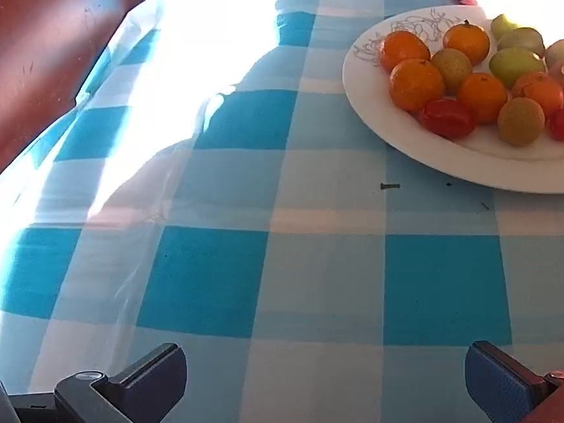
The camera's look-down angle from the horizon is 50°.
